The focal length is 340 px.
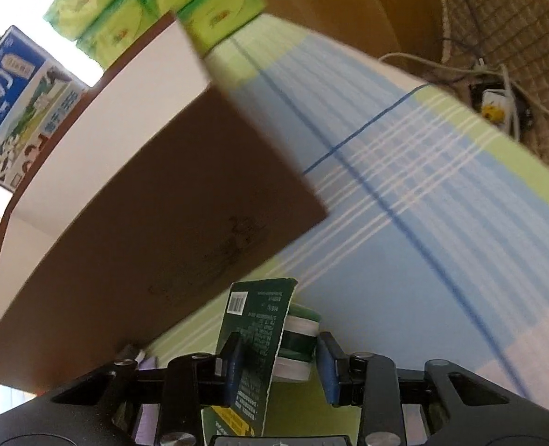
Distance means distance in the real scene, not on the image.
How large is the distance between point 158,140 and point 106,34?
432 mm

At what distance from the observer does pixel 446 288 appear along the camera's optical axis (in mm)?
164

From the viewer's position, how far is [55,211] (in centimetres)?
41.0

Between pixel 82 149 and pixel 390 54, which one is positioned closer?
pixel 82 149

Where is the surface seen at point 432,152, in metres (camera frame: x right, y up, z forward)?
(0.101, 0.047, 0.208)

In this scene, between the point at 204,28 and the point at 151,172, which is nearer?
the point at 151,172

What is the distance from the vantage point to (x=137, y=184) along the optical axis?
159 mm

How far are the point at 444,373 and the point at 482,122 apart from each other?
18.6 centimetres

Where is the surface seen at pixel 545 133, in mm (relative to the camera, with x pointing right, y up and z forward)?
(480, 176, 474)

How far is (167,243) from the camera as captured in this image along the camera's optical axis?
0.193 metres

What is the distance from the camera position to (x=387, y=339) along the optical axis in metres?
0.169

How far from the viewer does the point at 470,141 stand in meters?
0.195

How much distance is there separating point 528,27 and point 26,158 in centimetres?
88.0

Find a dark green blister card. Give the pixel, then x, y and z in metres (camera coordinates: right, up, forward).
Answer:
(255, 344), at (-0.007, -0.047, 0.129)

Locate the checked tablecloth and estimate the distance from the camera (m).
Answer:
(444, 261), 0.171 m

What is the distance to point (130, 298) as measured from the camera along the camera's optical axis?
215mm

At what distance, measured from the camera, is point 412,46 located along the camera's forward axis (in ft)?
2.405

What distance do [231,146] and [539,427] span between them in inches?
6.24

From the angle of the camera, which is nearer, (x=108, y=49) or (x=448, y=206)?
(x=448, y=206)
